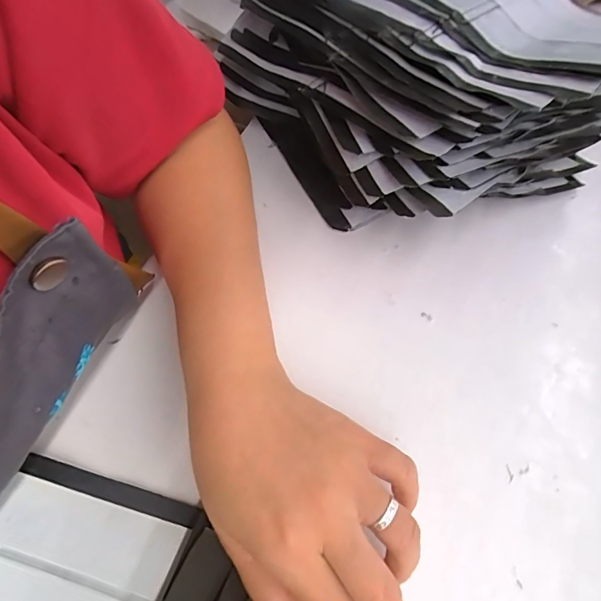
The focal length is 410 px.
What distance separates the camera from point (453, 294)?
0.887ft

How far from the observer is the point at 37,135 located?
6.71 inches

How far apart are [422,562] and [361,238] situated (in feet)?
0.653

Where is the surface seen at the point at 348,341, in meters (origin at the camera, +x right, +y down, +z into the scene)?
(0.033, 0.026, 0.277)

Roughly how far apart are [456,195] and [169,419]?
228 millimetres

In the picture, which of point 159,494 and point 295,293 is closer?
point 159,494

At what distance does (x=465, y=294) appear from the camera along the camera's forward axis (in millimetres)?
269

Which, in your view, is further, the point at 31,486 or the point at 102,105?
the point at 31,486

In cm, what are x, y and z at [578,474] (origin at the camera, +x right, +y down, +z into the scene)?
(14.8, 9.1, 21.8)

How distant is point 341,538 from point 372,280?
0.540 ft

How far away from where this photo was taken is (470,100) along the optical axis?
0.232m

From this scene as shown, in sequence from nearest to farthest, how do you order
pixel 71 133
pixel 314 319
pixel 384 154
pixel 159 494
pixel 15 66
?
pixel 15 66, pixel 71 133, pixel 159 494, pixel 384 154, pixel 314 319

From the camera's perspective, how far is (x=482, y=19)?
0.256m

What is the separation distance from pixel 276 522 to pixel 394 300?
159mm

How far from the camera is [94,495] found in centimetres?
23.1

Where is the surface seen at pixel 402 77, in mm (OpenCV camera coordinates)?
(67, -146, 258)

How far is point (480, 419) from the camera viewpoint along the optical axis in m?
0.237

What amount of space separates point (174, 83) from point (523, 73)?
20.3 cm

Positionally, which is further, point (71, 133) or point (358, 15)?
point (358, 15)

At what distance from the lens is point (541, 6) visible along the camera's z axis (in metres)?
0.269

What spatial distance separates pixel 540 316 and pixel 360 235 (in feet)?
0.432

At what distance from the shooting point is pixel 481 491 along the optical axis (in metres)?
0.220

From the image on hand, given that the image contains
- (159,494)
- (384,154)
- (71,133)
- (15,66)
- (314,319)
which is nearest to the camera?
(15,66)
